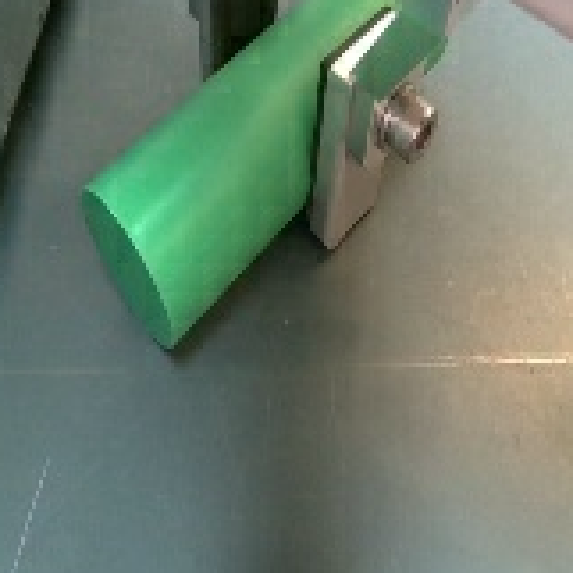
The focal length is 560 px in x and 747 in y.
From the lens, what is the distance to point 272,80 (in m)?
0.131

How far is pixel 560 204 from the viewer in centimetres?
15.0

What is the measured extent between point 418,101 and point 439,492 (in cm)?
6.0

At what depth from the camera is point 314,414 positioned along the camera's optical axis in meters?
0.123

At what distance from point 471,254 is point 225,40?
0.076 metres

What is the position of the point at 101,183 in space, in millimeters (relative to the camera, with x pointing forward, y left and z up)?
(118, 40, 17)

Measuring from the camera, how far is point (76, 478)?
11.6 centimetres

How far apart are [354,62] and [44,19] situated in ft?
0.409

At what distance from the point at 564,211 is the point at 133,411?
115mm

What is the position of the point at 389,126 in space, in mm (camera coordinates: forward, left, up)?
(118, -21, 25)

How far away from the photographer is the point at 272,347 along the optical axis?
0.130 m

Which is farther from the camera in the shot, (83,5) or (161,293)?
(83,5)

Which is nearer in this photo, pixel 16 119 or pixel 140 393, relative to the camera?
pixel 140 393

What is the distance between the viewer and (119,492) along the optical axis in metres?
0.114

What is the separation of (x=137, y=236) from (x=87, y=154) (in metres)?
0.056

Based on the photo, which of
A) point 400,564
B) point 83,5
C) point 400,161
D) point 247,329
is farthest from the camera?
point 83,5

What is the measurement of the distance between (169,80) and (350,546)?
0.117m

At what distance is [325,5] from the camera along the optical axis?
0.144 m

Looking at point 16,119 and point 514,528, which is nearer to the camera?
point 514,528

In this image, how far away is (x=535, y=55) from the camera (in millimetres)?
178

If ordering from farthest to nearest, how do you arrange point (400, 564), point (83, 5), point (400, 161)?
1. point (83, 5)
2. point (400, 161)
3. point (400, 564)

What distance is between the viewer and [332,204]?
0.135 metres

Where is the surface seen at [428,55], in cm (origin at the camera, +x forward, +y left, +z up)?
(11.0, -2.8, 3.4)
